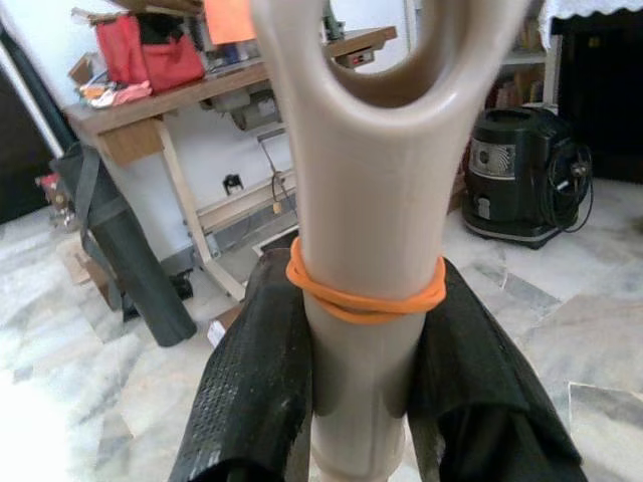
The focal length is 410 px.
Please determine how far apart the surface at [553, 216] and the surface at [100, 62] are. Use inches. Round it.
About 54 in apart.
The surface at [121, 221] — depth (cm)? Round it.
About 108 cm.
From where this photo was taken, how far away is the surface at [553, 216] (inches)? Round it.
It's about 48 in away.
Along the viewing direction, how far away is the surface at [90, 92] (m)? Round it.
Depth: 1.06 m.
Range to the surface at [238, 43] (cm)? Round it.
Roughly 126 cm from the viewpoint.
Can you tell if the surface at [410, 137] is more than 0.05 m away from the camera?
yes
